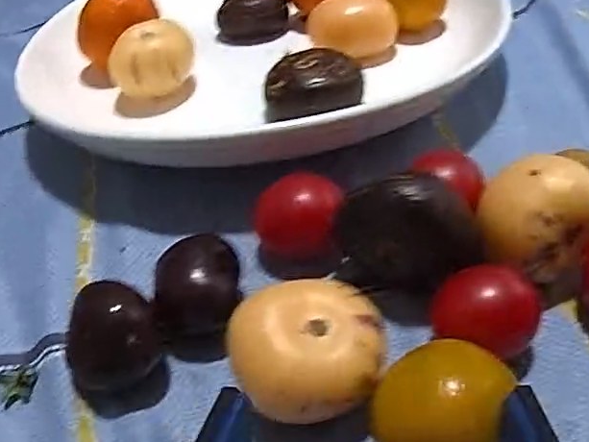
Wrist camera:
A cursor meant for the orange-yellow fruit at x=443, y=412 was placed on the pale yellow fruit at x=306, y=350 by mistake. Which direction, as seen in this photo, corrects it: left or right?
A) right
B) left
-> A
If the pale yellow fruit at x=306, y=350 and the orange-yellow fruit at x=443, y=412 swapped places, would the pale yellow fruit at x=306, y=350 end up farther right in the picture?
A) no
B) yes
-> B
